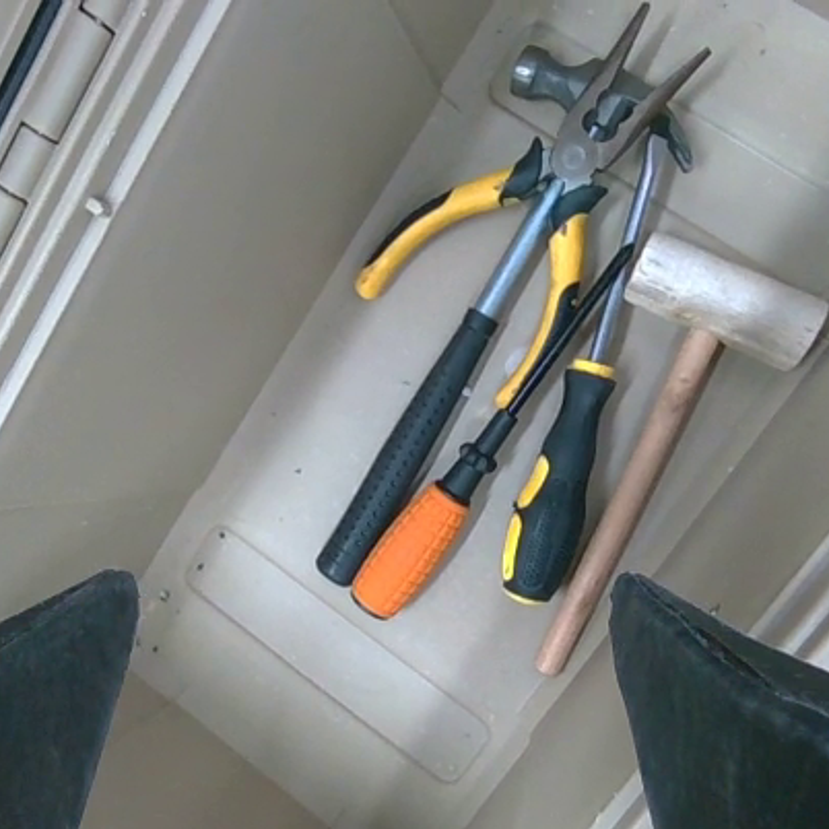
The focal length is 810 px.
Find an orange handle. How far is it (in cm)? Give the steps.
Pixel: (407, 555)
Endpoints: (369, 612), (446, 496)
Size in pixels = sqrt((446 - 369)^2 + (612 - 496)^2) = 139 px
Physical size: about 6.2 cm
Distance from the camera = focal length * physical size / size in pixels = 810 * 6.2 / 139 = 36.1 cm
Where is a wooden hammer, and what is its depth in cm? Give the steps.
Pixel: (728, 304)
Endpoints: (599, 600), (742, 267)
Size in pixels = sqrt((742 - 599)^2 + (600 - 267)^2) = 362 px
Physical size: about 14.6 cm
Distance from the camera = focal length * physical size / size in pixels = 810 * 14.6 / 362 = 32.7 cm
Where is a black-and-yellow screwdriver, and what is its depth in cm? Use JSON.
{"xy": [545, 526], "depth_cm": 32.3}
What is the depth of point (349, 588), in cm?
37.8
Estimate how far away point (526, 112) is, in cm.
33.6
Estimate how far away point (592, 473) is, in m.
0.342
